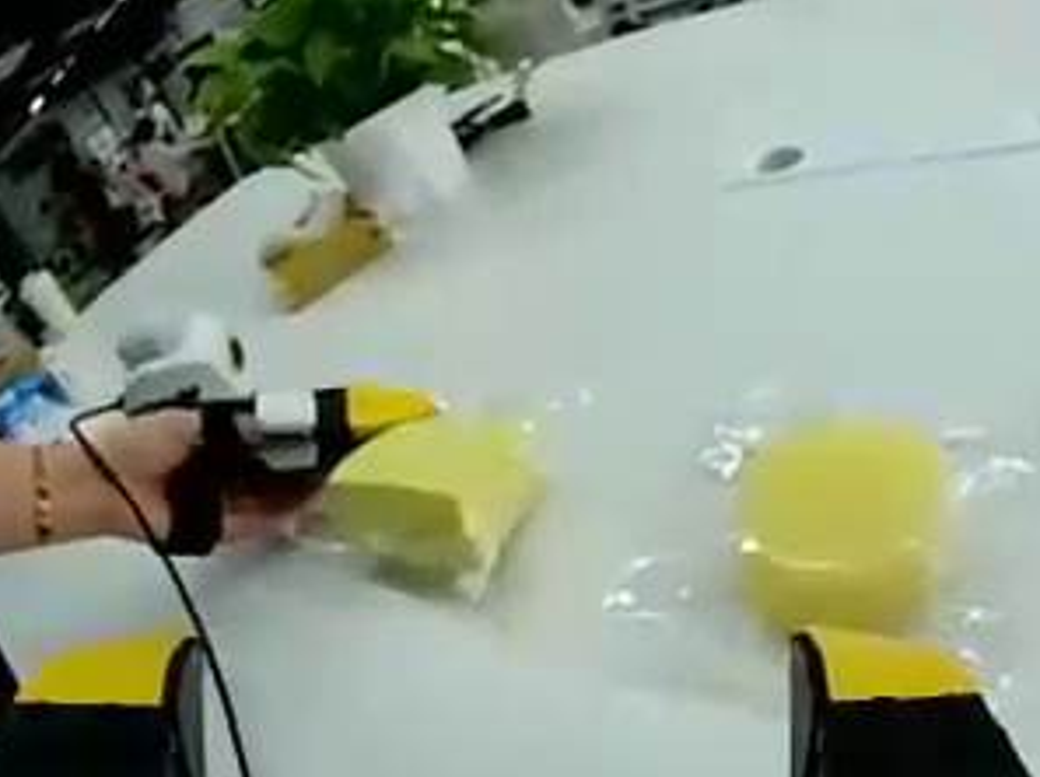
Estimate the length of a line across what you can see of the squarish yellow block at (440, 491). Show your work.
True size: about 8.6 cm
Edges: (364, 445), (517, 538)
Size in pixels = sqrt((517 - 364)^2 + (538 - 445)^2) = 179 px
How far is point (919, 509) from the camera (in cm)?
20.1
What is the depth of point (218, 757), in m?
0.296
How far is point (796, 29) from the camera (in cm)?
78.3
